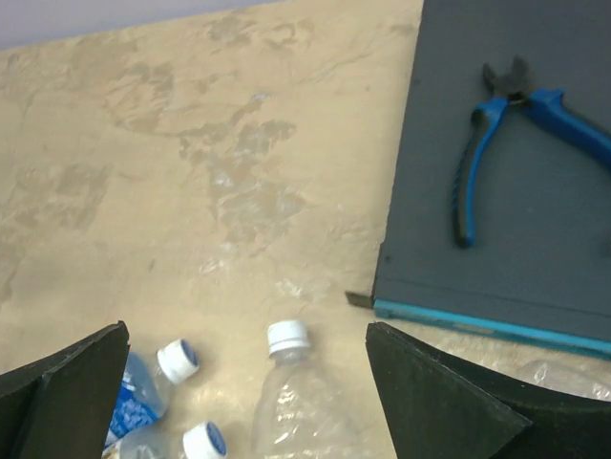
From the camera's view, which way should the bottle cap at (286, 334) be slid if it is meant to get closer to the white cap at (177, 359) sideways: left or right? Left
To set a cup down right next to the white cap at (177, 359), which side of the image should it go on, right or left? Left
